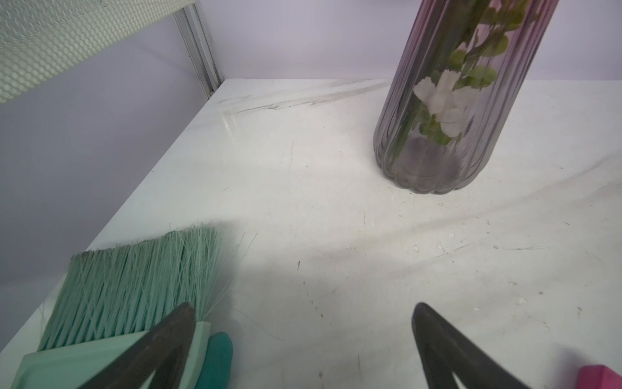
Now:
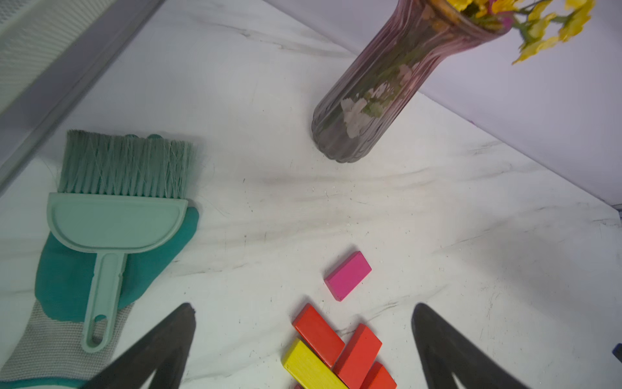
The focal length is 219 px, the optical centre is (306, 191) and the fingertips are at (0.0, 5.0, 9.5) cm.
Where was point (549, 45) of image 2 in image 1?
out of view
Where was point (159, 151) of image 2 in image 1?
[169, 251]
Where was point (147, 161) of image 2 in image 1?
[153, 272]
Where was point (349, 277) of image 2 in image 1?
out of view
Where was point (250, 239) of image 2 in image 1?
[332, 379]
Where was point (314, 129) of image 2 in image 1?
[381, 162]
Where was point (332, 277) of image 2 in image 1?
out of view
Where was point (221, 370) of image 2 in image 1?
out of view
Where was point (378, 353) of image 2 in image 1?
out of view
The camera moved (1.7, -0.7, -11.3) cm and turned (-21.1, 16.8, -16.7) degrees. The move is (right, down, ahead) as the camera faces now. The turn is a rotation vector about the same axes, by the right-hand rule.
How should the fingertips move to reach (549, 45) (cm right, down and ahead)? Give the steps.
Same point in image 1: out of view, so can't triangulate
Depth: about 12.9 cm
Right of the camera: about 14.5 cm
Down from the camera: about -8.1 cm
Offset = (right, down, depth) - fingertips = (14.5, -8.1, 12.9) - (0.0, 5.0, 9.5) = (14.5, -13.1, 3.4) cm
Would the fingertips close on that exact spot? no
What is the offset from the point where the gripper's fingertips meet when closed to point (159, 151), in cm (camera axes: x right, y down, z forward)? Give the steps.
Same point in image 1: (169, 251)
Lens distortion: small
Corrected for the turn = (169, 251) rotated by (21.1, -16.8, 16.7) degrees = (53, 109)
Shift in x = 53 - 159 = -106 px
Pixels from centre = 53 - 306 = -253 px
Depth = (focal length * move right - pixels from centre * move ahead) / shift = (219 * 1.7 - (-253) * (-11.3)) / (-106) = (372.3 - 2858.9) / (-106) = -2486.6 / (-106) = 23.5 cm
Right of the camera: about -15.8 cm
Down from the camera: about -4.1 cm
Offset = (right, down, depth) - fingertips = (-15.8, -4.1, 23.5) - (0.0, 5.0, 9.5) = (-15.8, -9.1, 14.0) cm
Would the fingertips close on that exact spot? no
